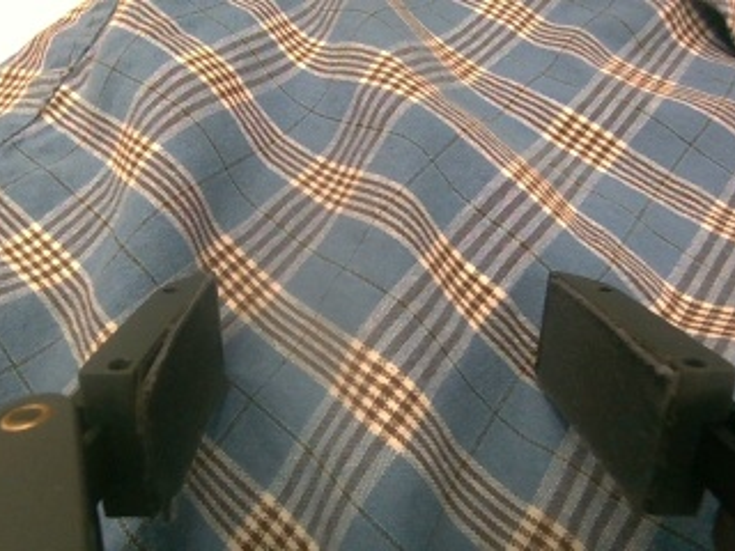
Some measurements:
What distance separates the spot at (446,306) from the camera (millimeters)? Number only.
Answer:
128
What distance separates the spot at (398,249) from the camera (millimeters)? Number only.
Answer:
132
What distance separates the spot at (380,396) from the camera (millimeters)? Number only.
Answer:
116
